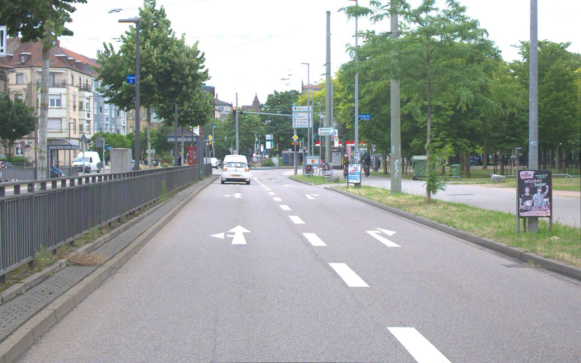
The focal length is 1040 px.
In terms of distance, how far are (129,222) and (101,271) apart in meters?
7.15

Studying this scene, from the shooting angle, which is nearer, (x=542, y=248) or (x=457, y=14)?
(x=542, y=248)

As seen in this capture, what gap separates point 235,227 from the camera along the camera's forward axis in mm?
21640

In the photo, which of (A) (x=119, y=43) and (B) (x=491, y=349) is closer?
(B) (x=491, y=349)

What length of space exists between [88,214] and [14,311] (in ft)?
20.1

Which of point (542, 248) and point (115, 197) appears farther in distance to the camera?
point (115, 197)

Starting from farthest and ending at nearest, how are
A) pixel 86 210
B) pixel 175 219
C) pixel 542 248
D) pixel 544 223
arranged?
pixel 175 219 → pixel 544 223 → pixel 542 248 → pixel 86 210

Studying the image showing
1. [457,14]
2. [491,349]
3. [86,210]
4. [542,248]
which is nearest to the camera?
[491,349]

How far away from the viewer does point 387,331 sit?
905 cm

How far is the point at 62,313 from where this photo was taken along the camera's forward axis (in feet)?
29.4

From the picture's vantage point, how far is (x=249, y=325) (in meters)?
9.21

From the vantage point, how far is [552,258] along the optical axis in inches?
602

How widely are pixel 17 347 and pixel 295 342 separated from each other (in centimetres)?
223

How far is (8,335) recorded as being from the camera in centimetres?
772

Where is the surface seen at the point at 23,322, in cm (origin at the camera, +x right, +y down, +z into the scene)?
(-211, 115, 825)

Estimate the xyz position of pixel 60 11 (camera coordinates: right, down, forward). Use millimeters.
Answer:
(-3104, -2249, 14084)

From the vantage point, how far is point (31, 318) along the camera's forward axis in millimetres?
8443

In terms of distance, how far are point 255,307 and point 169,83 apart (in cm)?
2389

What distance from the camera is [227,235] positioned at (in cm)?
1937

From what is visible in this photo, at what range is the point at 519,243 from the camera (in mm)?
17347

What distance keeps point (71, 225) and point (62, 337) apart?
205 inches

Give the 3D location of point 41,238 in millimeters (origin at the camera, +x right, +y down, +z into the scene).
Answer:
(-2704, 659, 11316)

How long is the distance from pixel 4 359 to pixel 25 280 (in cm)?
342
